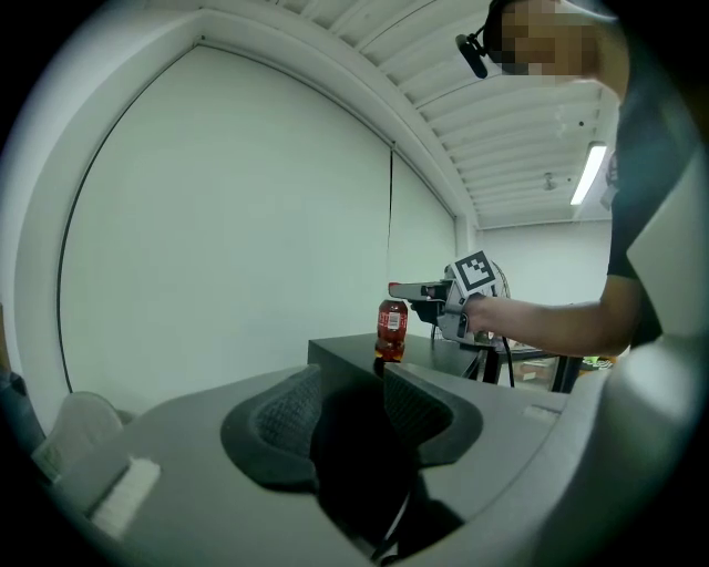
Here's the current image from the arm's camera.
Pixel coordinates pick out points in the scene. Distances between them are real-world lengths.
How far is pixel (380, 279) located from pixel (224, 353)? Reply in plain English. The segment joining pixel (380, 279) and pixel (224, 353) has a length of 0.986m.
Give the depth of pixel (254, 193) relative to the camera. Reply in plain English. Pixel (254, 193) is at a depth of 0.609m.
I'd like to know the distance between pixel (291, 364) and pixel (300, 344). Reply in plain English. distance from pixel (291, 364) to pixel (300, 344) is roughly 0.109m
